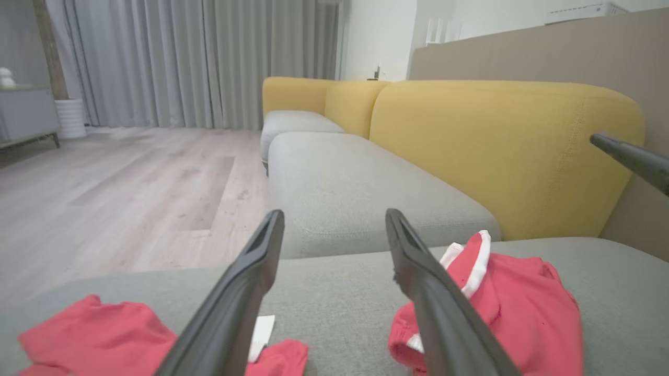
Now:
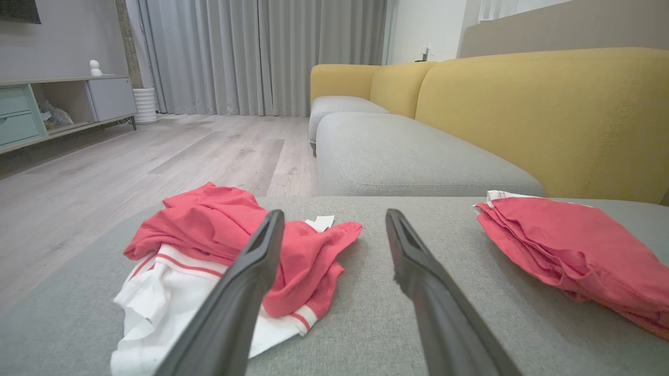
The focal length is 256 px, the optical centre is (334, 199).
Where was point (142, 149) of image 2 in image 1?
[64, 172]
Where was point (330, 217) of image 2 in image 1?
[270, 318]
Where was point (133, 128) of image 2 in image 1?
[55, 146]
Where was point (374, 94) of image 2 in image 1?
[328, 110]
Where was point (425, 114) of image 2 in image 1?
[379, 136]
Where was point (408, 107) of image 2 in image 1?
[362, 126]
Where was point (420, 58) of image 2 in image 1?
[372, 76]
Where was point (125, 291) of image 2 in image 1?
out of view
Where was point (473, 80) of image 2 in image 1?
[425, 105]
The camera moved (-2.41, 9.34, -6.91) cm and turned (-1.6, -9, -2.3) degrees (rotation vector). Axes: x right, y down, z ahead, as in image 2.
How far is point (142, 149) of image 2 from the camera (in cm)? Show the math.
In image 1: (64, 172)
Lens distortion: too large to triangulate
Estimated depth ~ 188.5 cm
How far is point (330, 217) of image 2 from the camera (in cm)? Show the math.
In image 1: (270, 318)
Lens distortion: small
With the camera's turn undone = (270, 318) rotated by (1.6, 9, 2.3) degrees = (308, 305)
Shift in y = 305 - 217 = 88 px
Pixels from centre = 305 - 199 = 106 px
Depth = (focal length * move down - pixels from centre * move ahead) / shift = (256 * 9.34 - 106 * (-6.91)) / 88 = (2391.04 - (-732.46)) / 88 = 3123.5 / 88 = 35.5 cm
